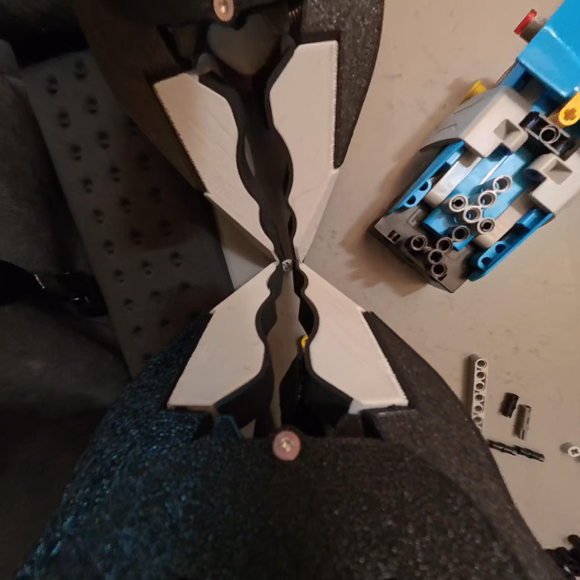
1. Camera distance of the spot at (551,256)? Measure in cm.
The camera is separated from the spot at (551,256) by 14.9 centimeters.
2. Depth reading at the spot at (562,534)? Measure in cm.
Along the camera's viewing axis, the spot at (562,534) is 17.5 centimeters out.
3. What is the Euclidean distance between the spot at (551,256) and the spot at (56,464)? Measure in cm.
The distance of the spot at (551,256) from the spot at (56,464) is about 31.4 centimeters.
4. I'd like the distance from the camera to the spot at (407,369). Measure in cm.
Seen from the camera, the spot at (407,369) lies at a depth of 7.2 centimeters.
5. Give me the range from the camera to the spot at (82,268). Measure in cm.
The distance between the lens and the spot at (82,268) is 17.4 centimeters.
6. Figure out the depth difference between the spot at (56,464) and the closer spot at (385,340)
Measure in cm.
The spot at (56,464) is farther from the camera than the spot at (385,340) by 5.3 centimeters.
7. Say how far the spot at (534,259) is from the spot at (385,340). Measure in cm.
The estimated distance from the spot at (385,340) to the spot at (534,259) is 14.2 centimeters.
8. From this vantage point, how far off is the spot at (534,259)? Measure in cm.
Relative to the camera, the spot at (534,259) sits at a depth of 15.1 centimeters.
